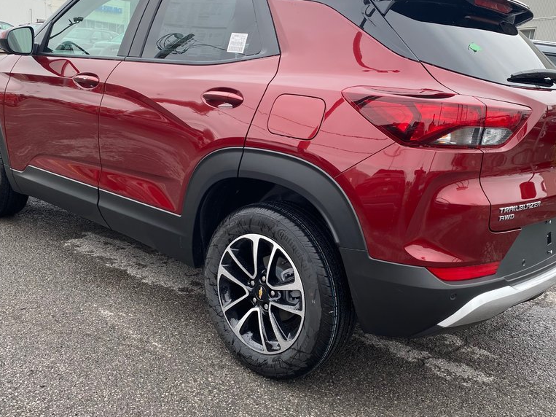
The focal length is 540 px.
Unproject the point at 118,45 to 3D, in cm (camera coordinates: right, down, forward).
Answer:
(-89, -91, 306)

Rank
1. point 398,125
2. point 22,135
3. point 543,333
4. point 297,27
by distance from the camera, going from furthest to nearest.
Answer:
point 22,135 > point 543,333 > point 297,27 > point 398,125

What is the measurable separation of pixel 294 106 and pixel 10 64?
2.48 metres

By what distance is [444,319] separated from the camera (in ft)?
6.72

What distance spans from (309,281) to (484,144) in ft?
2.78

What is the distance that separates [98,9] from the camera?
3.33 m

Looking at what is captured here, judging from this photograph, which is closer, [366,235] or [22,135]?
[366,235]

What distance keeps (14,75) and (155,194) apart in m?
1.60

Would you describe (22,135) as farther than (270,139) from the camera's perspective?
Yes

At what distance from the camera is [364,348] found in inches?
110

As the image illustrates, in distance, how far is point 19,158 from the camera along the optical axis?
145 inches

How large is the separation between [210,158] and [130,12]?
1203 millimetres

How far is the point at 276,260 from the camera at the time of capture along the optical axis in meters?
2.36

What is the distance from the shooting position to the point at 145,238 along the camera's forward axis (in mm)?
2962

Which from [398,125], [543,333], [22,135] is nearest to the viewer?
[398,125]

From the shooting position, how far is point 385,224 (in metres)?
2.00

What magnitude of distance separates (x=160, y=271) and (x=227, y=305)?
1105 millimetres

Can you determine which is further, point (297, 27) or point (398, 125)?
point (297, 27)

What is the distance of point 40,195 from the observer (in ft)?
11.9

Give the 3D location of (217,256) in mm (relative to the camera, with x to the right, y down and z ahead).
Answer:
(-283, 228, 2567)

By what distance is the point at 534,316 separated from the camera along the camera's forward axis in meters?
3.26

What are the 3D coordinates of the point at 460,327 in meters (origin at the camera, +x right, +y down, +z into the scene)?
(0.71, 0.46, 2.09)

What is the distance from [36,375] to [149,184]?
103 centimetres
